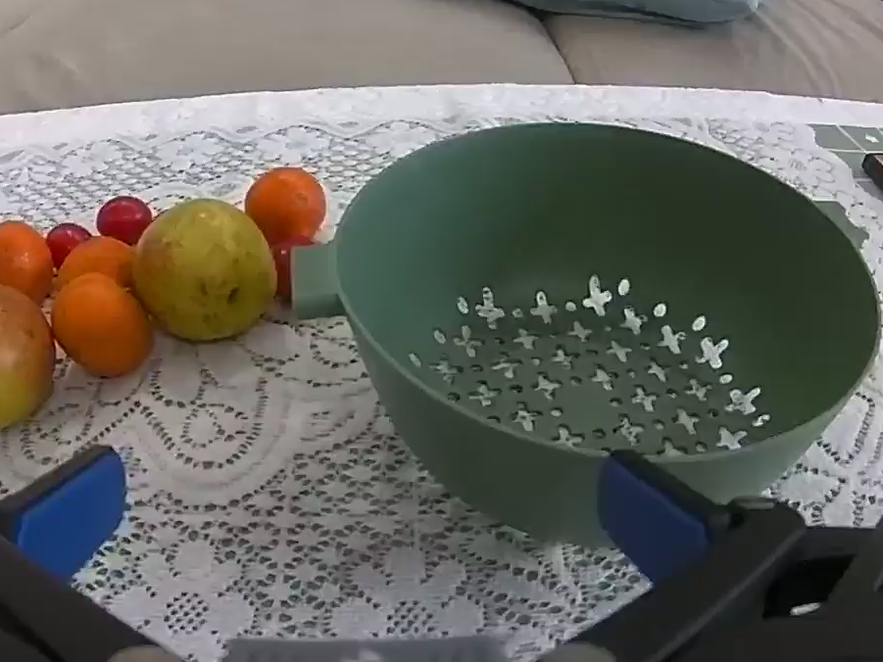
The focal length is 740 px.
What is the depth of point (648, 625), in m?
0.063
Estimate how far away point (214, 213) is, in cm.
32.1
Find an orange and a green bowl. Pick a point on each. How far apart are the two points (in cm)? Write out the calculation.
Orange: at (98, 320), depth ≈ 30.2 cm
Green bowl: at (550, 298), depth ≈ 34.7 cm
Difference in the image plane ≈ 20.4 cm
Depth difference = 34.7 - 30.2 = 4.5 cm
Distance = √(difference in the image plane² + depth difference²) = √(20.4² + 4.5²) = 20.9 cm
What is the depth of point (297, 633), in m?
0.218
